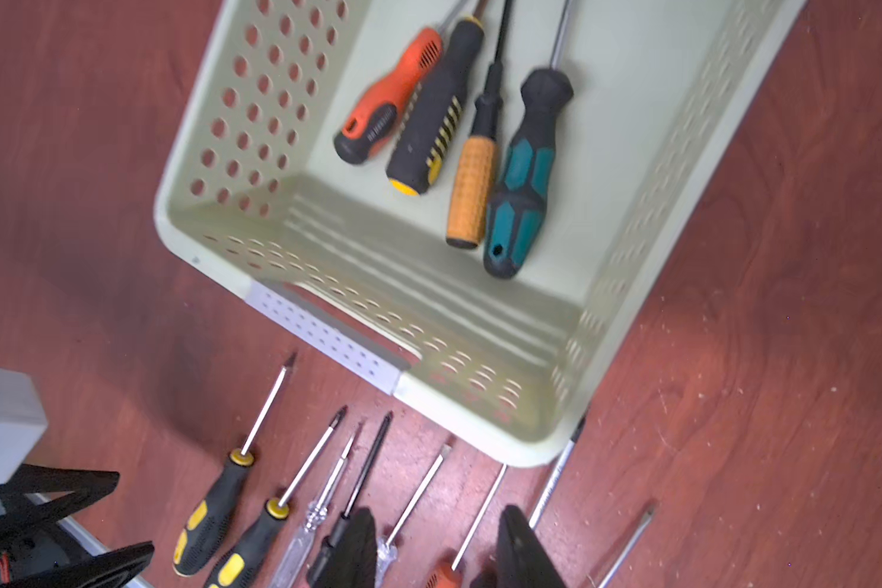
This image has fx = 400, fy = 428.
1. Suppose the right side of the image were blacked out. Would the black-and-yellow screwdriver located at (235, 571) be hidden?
No
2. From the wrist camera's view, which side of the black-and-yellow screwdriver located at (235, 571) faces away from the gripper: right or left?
Left
